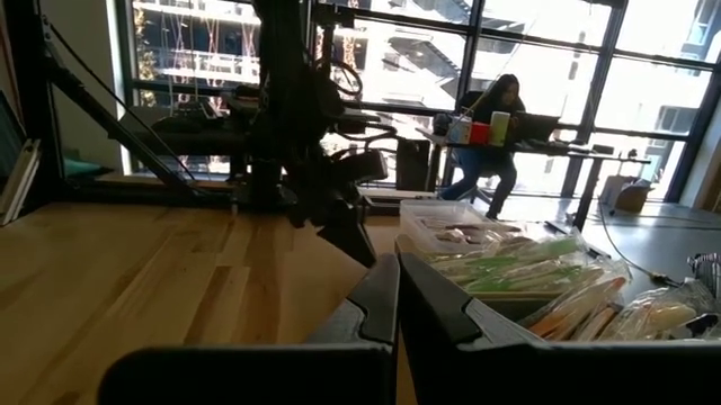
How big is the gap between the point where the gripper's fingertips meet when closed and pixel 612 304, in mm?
305

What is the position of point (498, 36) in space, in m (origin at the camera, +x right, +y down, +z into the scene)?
(1.246, -1.584, 3.490)

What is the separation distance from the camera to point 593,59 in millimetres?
3694

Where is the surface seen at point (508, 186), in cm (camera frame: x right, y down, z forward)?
(110.7, -12.5, 288.8)

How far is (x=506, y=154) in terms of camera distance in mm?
2640

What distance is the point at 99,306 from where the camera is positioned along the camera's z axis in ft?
1.262

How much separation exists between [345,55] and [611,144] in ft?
10.024

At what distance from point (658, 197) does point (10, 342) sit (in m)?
5.533

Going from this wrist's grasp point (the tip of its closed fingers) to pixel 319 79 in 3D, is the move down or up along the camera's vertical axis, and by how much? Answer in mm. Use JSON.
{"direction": "up", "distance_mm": 153}

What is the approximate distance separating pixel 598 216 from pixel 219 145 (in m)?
3.814

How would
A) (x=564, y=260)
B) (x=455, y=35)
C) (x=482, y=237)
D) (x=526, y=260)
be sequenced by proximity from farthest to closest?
(x=455, y=35), (x=482, y=237), (x=526, y=260), (x=564, y=260)

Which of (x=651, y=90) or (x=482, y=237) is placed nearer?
(x=482, y=237)

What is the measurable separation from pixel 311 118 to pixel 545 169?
3996 millimetres

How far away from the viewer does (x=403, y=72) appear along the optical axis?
11.411 ft

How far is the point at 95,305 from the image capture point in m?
0.384

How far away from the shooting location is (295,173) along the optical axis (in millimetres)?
436

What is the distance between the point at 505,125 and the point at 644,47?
2650 millimetres

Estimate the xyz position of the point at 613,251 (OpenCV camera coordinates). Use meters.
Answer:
(1.911, 0.386, 2.838)

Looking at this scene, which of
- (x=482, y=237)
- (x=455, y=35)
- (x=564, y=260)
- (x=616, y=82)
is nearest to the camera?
(x=564, y=260)

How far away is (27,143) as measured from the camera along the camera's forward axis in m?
0.588

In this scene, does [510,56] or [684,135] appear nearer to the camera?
[510,56]

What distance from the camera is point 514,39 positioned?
3.520 metres

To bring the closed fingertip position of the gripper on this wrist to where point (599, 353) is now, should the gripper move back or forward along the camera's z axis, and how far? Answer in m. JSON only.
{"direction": "back", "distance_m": 0.074}

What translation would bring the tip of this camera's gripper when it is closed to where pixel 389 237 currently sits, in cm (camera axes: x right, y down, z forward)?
(2.6, 4.4, 53.1)

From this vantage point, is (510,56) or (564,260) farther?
(510,56)

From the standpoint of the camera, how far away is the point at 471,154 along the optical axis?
2705 mm

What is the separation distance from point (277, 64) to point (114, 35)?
10.948 ft
